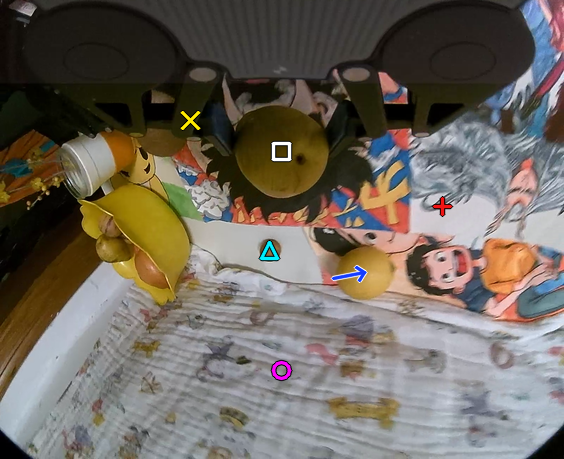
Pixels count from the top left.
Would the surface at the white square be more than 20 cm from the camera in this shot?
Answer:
no
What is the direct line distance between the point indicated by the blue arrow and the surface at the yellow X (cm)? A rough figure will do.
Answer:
about 22 cm
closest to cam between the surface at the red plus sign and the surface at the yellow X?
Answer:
the surface at the yellow X
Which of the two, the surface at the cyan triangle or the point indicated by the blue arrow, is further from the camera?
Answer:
the surface at the cyan triangle
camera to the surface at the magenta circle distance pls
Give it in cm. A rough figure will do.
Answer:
about 26 cm
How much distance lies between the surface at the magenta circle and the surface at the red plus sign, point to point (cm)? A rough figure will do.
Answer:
about 24 cm
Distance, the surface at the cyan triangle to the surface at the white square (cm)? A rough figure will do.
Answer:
about 21 cm
